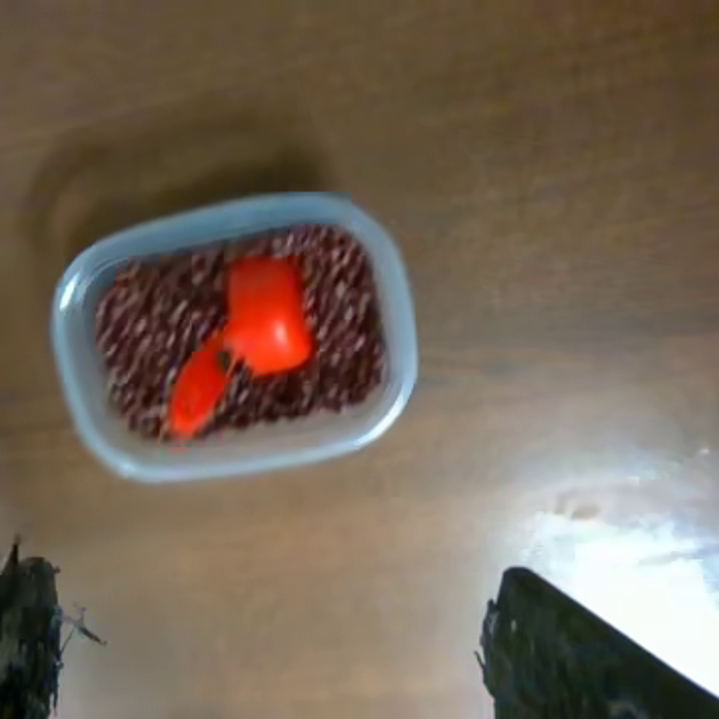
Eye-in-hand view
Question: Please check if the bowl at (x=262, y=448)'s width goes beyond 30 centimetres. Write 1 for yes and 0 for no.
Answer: 0

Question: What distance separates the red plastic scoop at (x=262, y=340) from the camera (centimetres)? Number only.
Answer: 29.8

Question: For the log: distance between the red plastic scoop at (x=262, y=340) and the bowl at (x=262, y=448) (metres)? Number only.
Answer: 0.051

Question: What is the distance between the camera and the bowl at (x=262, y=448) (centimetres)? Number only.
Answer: 30.4

